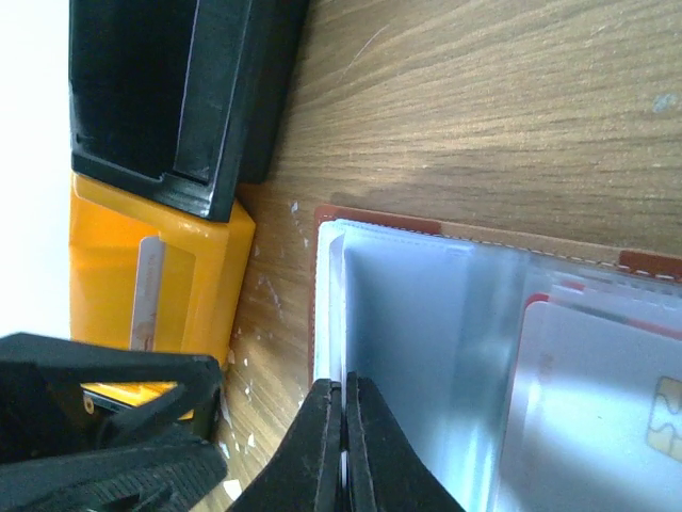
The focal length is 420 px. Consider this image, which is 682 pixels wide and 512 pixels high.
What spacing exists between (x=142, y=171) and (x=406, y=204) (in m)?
0.11

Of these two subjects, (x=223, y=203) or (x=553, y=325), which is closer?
(x=553, y=325)

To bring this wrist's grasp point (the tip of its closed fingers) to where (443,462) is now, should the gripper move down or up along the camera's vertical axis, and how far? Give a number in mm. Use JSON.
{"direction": "down", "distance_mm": 21}

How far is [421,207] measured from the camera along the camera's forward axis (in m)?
0.12

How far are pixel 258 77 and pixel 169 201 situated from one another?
0.06 m

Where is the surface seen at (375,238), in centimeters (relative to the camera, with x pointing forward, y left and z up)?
(12.8, -1.0, 0.6)

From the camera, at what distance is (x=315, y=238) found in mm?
165

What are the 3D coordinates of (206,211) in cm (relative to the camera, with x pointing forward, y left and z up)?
(16.9, 5.5, 1.9)

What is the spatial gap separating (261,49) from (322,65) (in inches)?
0.99

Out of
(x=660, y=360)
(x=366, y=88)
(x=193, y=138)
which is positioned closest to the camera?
(x=660, y=360)

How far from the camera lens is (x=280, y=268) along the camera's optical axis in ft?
0.63

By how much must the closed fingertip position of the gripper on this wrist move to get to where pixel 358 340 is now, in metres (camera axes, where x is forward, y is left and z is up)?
(0.035, -0.004, 0.007)

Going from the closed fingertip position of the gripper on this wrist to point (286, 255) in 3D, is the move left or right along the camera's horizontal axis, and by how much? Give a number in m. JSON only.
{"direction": "left", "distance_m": 0.026}

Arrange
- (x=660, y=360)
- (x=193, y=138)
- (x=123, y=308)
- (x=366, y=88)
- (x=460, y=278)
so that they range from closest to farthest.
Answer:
(x=660, y=360)
(x=460, y=278)
(x=366, y=88)
(x=193, y=138)
(x=123, y=308)

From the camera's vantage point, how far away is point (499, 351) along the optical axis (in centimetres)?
9.4

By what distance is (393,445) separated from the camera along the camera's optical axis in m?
0.06

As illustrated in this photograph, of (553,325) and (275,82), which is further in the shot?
(275,82)

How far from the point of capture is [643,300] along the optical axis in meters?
0.07

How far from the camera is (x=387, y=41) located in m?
0.13

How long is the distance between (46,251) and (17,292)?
7.3cm

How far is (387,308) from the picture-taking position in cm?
12.3

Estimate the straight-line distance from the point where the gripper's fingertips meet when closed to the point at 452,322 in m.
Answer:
0.03

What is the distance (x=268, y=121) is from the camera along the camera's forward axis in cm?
17.9

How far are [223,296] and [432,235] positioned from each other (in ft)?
0.43

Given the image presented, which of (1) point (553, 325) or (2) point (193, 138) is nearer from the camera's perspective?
(1) point (553, 325)

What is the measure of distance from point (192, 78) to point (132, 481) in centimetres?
13.3

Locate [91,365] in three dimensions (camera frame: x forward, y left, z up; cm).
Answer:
(14.6, 8.9, -3.8)
